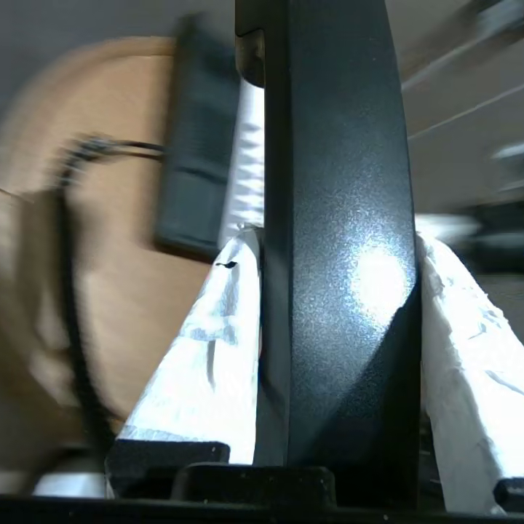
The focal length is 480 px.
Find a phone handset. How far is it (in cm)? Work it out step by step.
Position in the image: (335, 217)
Edges: (263, 257), (415, 250)
Span in the image = √((415 − 263)² + (257 − 250)²) = 152 px
Physical span ≈ 3.2 cm
Distance = focal length × physical span ÷ span in the image = 480 × 3.2 ÷ 152 = 10.1 cm
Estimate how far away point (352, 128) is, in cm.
10.4
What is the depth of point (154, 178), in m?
0.41
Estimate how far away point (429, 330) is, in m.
0.09
